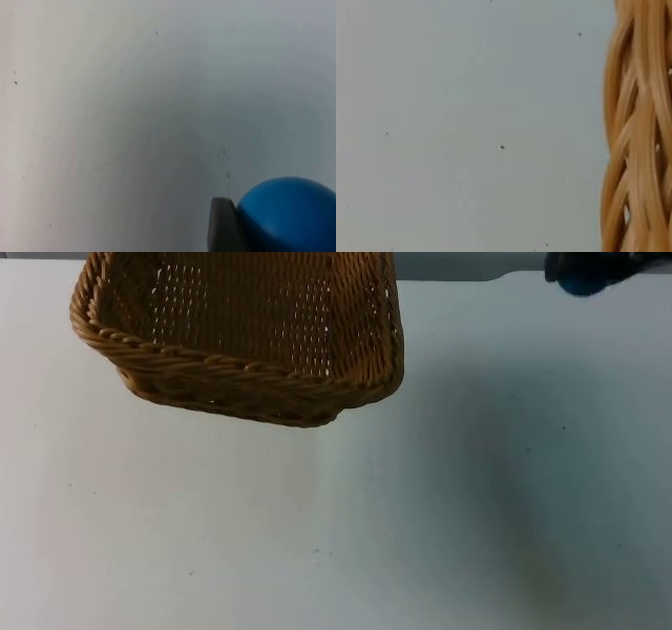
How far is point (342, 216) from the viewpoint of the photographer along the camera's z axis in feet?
0.950

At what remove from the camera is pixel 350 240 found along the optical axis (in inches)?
11.38

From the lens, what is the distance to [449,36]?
0.317 metres

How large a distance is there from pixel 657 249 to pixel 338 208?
0.181 metres

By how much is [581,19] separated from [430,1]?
7.1 centimetres

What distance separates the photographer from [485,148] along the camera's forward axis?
1.034 feet

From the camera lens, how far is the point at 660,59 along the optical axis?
137 millimetres

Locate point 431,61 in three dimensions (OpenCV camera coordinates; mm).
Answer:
(-31, -27, 312)

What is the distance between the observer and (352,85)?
0.299 meters

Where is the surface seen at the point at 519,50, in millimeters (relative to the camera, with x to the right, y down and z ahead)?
(7, -33, 328)

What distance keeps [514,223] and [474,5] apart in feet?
0.314

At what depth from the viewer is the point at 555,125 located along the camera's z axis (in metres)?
0.329

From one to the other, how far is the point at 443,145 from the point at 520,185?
3.8 centimetres

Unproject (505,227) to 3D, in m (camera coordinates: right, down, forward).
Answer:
(0.001, 0.043, 0.313)

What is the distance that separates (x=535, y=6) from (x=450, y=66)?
0.050 m

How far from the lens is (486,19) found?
325mm

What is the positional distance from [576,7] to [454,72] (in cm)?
6.8

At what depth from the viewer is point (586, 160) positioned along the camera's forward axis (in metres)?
0.333
